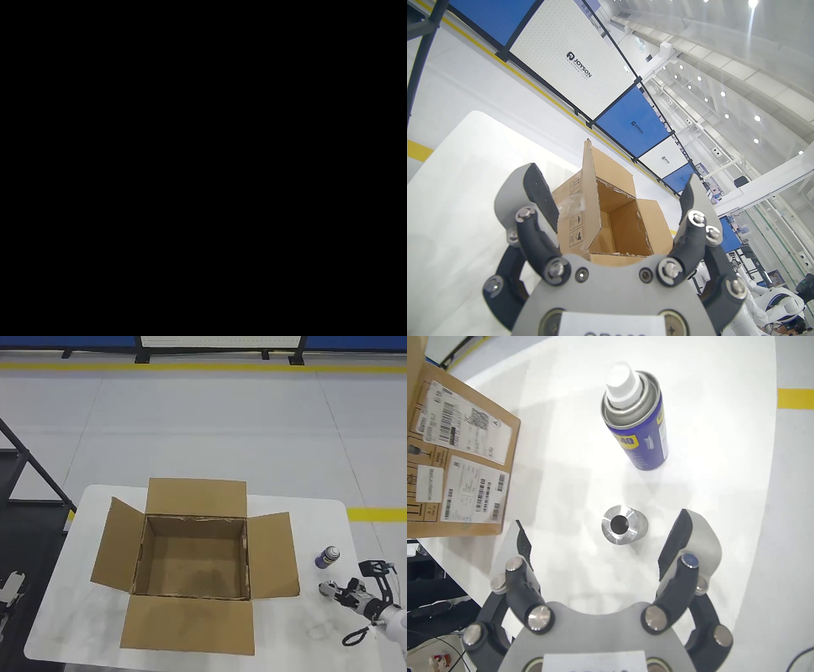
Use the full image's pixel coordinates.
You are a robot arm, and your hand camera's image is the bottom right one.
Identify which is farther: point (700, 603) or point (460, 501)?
point (460, 501)

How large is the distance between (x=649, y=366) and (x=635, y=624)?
0.279 meters

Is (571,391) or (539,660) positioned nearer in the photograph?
(539,660)

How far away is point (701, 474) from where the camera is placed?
0.549 feet

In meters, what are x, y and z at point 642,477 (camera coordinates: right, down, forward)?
(0.038, -0.030, 0.193)

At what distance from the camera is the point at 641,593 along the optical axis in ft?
0.591

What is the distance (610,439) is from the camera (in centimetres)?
21.7

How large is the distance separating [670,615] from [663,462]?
158 mm

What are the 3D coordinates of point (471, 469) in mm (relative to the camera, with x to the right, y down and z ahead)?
(-227, -54, 239)

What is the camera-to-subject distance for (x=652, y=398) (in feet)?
0.331

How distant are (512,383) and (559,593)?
17.97 inches

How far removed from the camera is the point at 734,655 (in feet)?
0.456

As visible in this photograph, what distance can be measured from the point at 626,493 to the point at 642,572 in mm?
95

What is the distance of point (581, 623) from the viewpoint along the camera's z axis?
0.055 meters

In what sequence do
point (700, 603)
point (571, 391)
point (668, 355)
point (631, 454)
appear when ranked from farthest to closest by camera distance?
point (571, 391) → point (668, 355) → point (631, 454) → point (700, 603)

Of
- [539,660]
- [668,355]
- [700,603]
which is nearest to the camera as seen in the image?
[539,660]

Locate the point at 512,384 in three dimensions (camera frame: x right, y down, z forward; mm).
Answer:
(-227, -275, 336)

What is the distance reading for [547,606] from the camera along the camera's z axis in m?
0.057

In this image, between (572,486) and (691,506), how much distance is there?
16.3cm

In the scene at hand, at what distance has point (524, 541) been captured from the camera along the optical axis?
0.311 ft

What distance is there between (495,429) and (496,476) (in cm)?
8.5

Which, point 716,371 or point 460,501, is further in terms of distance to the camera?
point 460,501

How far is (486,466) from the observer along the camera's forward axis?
0.260 metres
